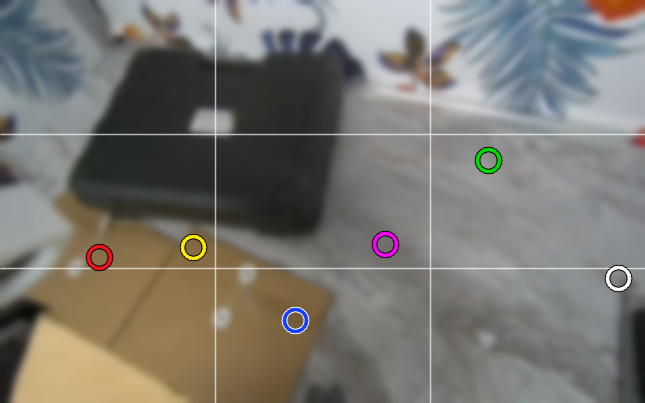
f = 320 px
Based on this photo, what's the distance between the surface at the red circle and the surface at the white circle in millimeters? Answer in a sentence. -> Measured point to point, the surface at the red circle and the surface at the white circle are 710 millimeters apart.
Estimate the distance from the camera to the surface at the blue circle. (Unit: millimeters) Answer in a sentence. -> From the viewpoint of this photo, the surface at the blue circle is 411 millimeters away.
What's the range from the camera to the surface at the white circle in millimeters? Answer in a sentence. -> The surface at the white circle sits 397 millimeters from the camera.
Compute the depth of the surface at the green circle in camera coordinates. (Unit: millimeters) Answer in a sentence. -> In this image, the depth of the surface at the green circle is roughly 497 millimeters.
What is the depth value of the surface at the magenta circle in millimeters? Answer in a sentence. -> The surface at the magenta circle sits 450 millimeters from the camera.
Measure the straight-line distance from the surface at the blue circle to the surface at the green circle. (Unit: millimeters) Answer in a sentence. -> Between the surface at the blue circle and the surface at the green circle, the distance is 365 millimeters.
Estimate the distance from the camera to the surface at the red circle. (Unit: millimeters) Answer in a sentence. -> In this image, the depth of the surface at the red circle is roughly 481 millimeters.
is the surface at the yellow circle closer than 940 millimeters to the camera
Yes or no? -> yes
